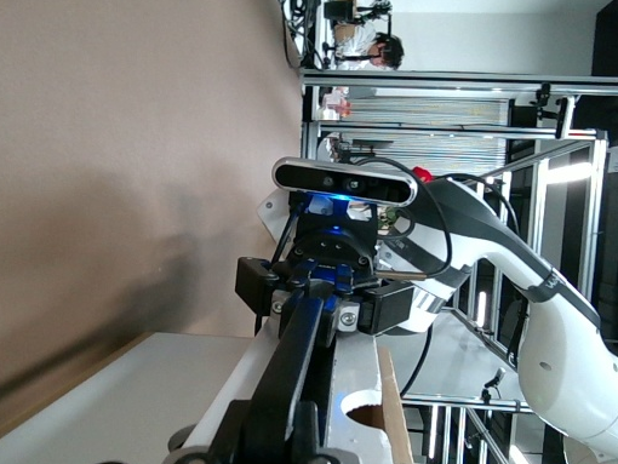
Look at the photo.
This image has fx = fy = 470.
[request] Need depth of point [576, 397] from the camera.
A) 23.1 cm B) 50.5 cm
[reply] B) 50.5 cm
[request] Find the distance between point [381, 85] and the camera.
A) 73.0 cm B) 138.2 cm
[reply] B) 138.2 cm
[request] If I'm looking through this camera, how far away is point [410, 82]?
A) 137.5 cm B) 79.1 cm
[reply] A) 137.5 cm
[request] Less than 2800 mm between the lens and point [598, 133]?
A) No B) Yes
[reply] B) Yes
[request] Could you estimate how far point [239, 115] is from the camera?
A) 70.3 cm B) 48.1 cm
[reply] A) 70.3 cm
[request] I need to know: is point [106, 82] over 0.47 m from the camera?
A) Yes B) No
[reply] B) No
